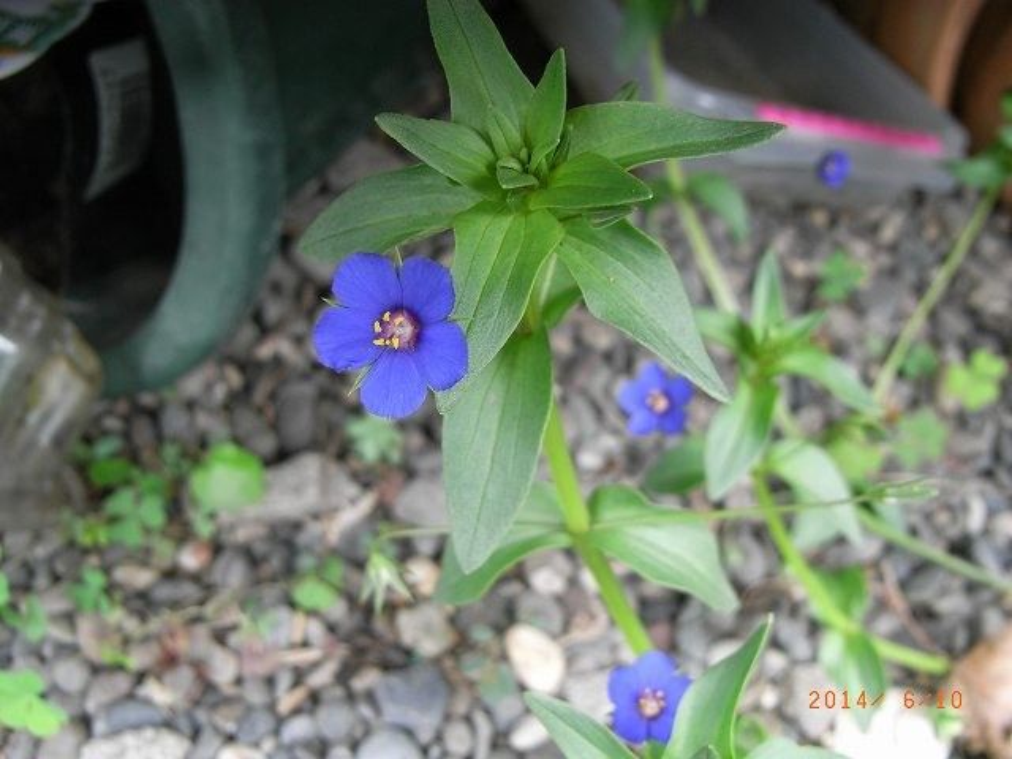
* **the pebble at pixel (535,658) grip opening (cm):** 0.9
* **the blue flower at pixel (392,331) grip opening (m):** 0.019
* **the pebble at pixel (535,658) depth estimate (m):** 0.331
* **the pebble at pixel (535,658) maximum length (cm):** 1.4
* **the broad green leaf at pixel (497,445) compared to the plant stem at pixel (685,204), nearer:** broad green leaf
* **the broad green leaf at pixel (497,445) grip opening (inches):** 0.5
